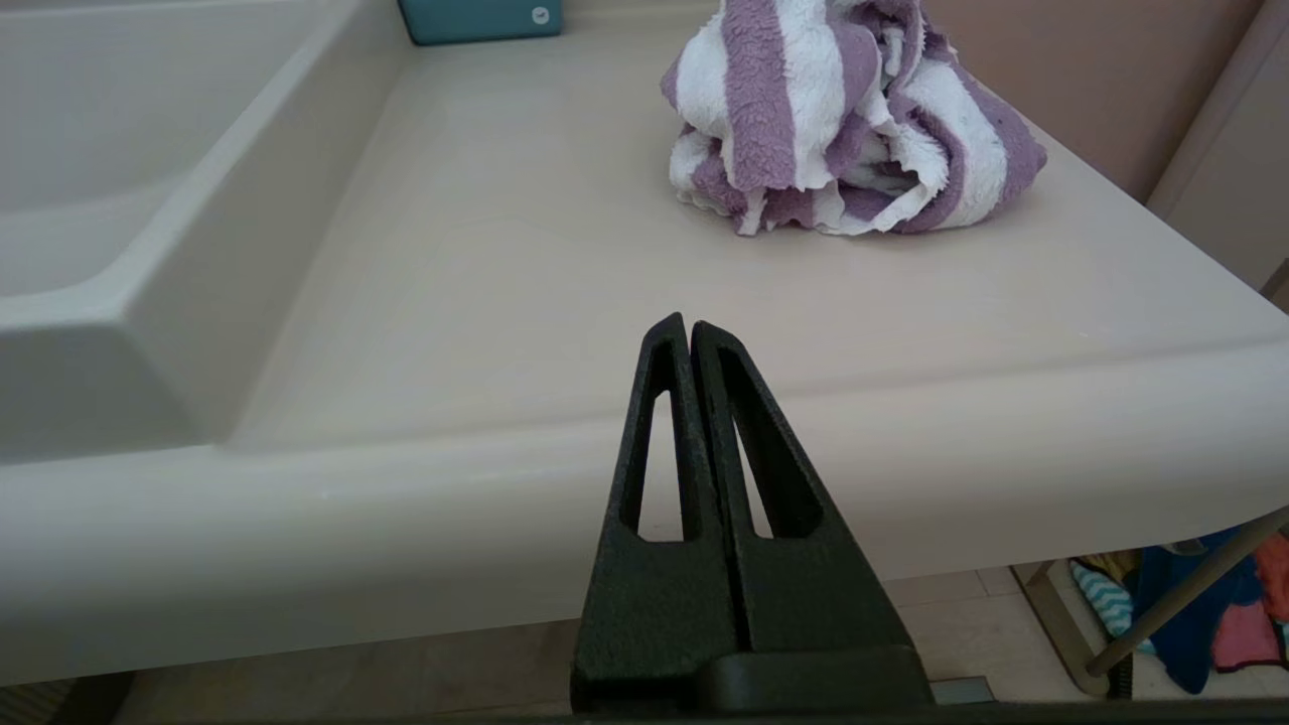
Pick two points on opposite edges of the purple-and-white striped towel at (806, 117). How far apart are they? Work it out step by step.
Physical span ≈ 13.7 cm
Opposite edges: (682, 117), (1019, 117)
Span in pixels = 1019 − 682 = 337 px
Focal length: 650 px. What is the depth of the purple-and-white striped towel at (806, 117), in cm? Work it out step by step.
Distance = focal length × physical span ÷ span in pixels = 650 × 13.7 ÷ 337 = 26.4 cm
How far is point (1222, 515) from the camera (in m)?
0.216
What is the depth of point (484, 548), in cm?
18.7
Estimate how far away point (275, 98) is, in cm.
26.6
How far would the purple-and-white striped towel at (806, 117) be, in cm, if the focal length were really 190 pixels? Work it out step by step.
Distance = focal length × physical span ÷ span in pixels = 190 × 13.7 ÷ 337 = 7.7 cm
